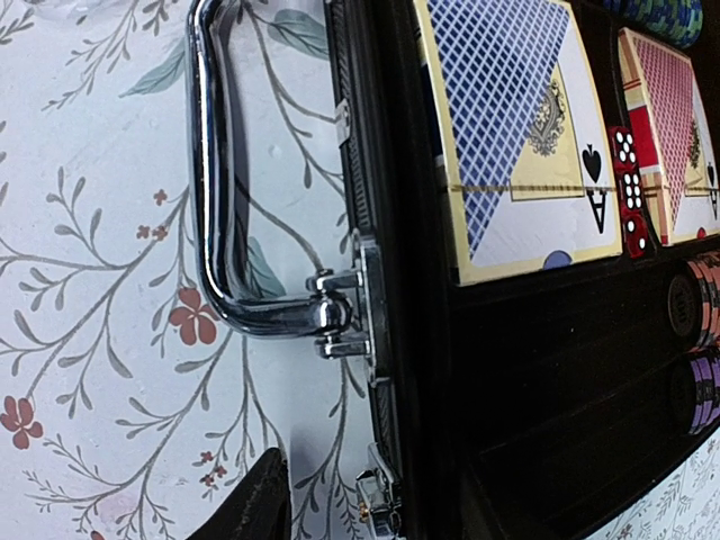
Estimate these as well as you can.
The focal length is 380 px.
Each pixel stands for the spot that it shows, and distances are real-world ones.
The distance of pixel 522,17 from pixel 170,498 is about 19 cm.
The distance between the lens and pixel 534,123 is 10 cm.
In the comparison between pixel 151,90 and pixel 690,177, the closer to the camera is pixel 151,90.
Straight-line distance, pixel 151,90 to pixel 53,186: 4 cm.
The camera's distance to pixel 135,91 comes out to 9 cm.
